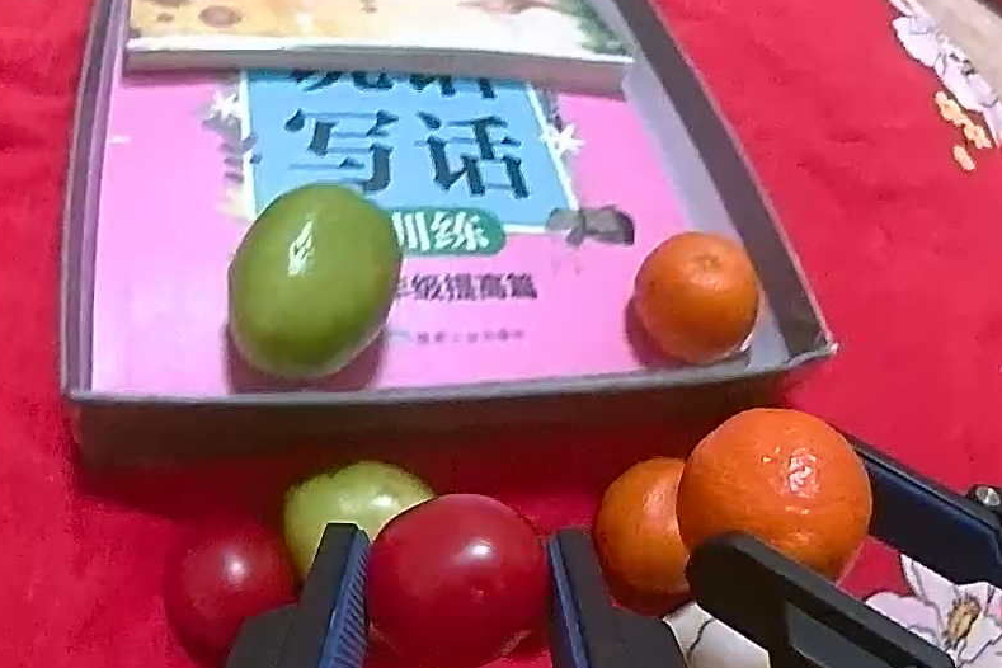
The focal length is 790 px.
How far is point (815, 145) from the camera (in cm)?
34.4
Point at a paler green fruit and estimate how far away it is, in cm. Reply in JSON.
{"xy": [314, 272], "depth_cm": 18.6}
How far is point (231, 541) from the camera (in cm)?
17.2
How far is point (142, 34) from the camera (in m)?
0.243
